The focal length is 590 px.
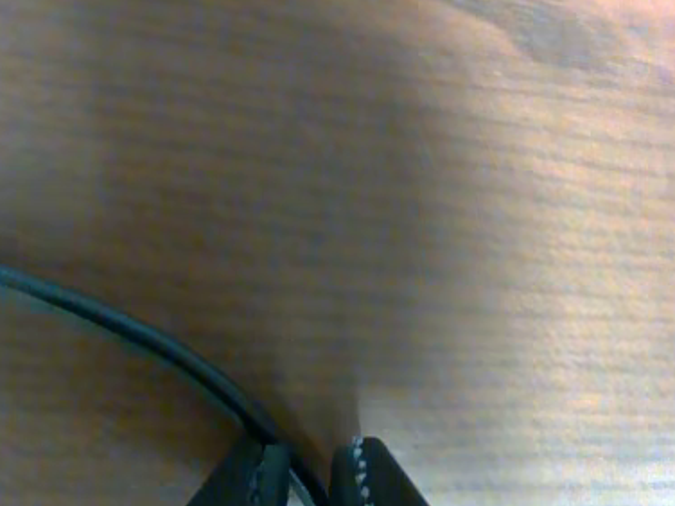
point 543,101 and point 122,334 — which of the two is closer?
point 122,334

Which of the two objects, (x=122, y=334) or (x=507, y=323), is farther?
(x=507, y=323)

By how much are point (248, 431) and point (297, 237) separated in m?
0.032

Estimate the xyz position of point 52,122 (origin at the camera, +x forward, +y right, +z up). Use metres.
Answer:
(0.084, -0.042, 0.019)

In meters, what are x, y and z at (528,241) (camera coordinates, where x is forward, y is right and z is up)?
(0.109, 0.035, 0.002)

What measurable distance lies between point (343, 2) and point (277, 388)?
6.4 cm

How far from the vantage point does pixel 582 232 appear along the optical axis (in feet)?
0.369

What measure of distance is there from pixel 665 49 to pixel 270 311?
92 mm

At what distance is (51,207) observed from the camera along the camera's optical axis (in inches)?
3.31

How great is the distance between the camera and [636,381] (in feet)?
0.388

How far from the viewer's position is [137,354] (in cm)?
8.9

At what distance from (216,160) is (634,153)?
8.0 centimetres

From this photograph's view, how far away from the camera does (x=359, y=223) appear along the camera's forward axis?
0.324ft

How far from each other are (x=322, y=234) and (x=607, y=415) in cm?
6.9

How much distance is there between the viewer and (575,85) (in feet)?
0.363

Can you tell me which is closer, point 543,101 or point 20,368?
point 20,368

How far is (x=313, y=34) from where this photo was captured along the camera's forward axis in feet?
0.312

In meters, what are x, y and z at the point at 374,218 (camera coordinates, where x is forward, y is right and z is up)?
(0.100, 0.006, 0.006)

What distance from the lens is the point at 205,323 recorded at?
3.62 inches

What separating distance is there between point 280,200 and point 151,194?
0.80 inches

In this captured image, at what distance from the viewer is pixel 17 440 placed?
84mm
